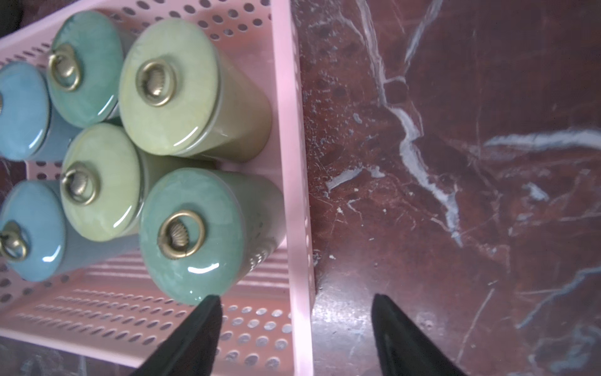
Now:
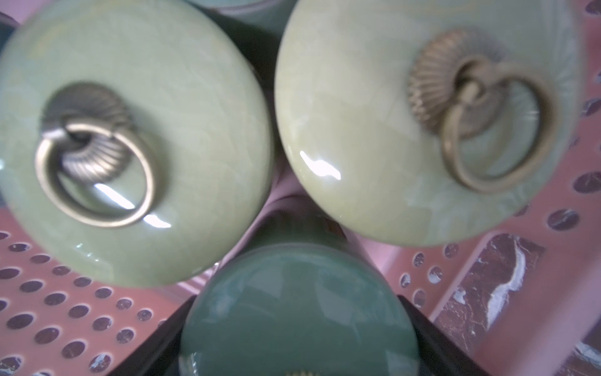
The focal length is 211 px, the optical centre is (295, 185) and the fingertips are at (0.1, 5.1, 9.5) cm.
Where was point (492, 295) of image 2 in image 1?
[401, 154]
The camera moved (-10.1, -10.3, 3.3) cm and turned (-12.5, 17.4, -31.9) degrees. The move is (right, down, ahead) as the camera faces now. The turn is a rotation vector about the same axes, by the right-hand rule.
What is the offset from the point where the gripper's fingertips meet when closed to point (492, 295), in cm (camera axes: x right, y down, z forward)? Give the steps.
In image 1: (401, 154)
Lens distortion: small
Corrected for the turn = (401, 154) rotated by (12.5, -17.4, 31.9) degrees = (346, 154)
Disparity in x = 346 - 492 = -146 px
Pixels from centre = 346 - 295 = 51 px
Depth = (focal length * move right - pixels from centre * move ahead) / disparity = (211 * (-10.1) - 51 * 3.3) / (-146) = (-2131.1 - 168.3) / (-146) = -2299.4 / (-146) = 15.7 cm
Right of the camera ≈ 14.7 cm
Down from the camera ≈ 7.7 cm
From the fingertips = (right, down, depth) - fingertips = (14.7, 7.7, 15.7) - (0.1, 5.1, 9.5) = (14.6, 2.6, 6.2) cm
Between the fingers? no
